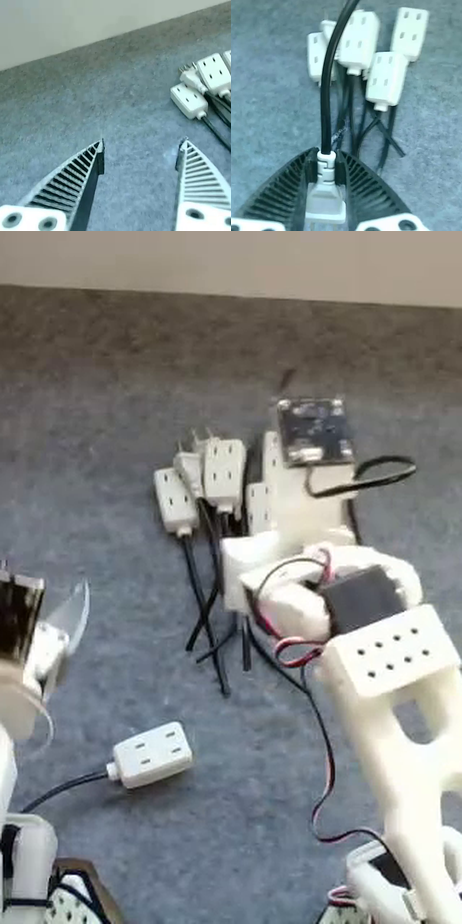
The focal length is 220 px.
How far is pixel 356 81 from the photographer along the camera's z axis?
233mm

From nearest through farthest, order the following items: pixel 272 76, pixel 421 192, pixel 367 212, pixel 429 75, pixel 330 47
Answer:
1. pixel 367 212
2. pixel 330 47
3. pixel 421 192
4. pixel 429 75
5. pixel 272 76

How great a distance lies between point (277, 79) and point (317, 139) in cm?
8.3

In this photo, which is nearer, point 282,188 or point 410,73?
point 282,188

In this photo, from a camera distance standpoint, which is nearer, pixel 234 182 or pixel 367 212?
pixel 367 212

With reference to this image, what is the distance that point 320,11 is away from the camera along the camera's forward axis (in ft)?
0.83

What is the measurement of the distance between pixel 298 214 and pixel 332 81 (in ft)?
0.55

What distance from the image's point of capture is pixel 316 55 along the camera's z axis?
0.22 m

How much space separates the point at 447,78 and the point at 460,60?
0.079ft

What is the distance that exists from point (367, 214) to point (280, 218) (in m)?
0.03

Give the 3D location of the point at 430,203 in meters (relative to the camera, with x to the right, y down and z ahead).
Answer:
(0.077, 0.081, 0.202)

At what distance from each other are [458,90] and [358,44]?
0.359 ft

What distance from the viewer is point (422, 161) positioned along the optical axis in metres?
0.21

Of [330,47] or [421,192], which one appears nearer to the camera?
[330,47]

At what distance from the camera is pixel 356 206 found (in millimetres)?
86

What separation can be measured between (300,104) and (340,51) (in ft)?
0.24

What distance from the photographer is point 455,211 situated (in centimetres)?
19.8

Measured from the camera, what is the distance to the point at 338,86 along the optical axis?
0.767 ft

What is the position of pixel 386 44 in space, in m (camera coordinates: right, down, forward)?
(0.044, -0.077, 0.237)

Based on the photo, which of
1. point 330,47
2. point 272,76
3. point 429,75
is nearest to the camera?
point 330,47

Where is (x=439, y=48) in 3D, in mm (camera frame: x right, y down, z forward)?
(97, -69, 229)

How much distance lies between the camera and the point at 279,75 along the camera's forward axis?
24.5cm

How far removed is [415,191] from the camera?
0.673 ft
